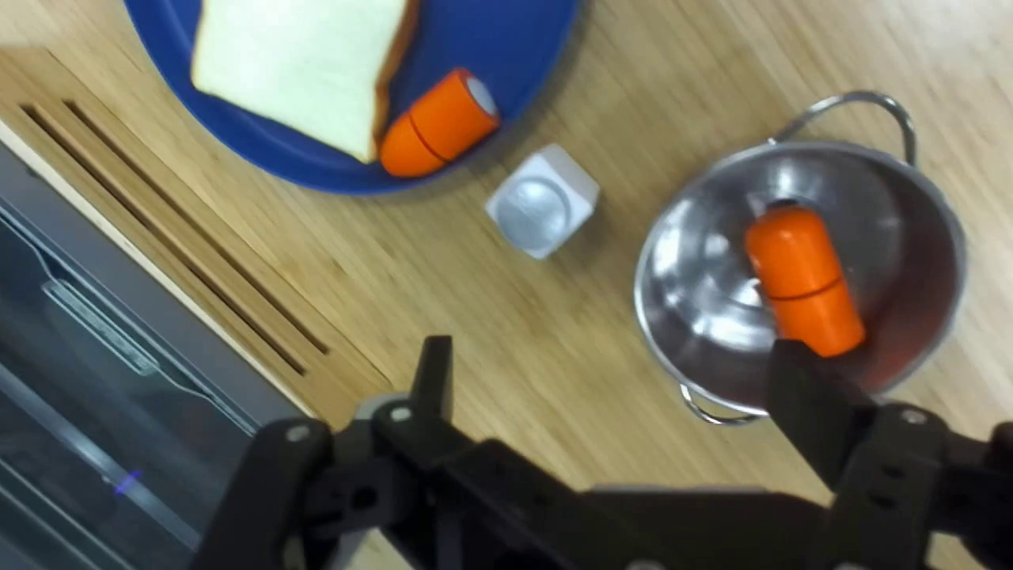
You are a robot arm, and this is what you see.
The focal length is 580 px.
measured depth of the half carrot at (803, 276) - 25.0 cm.
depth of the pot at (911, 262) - 24.9 cm.
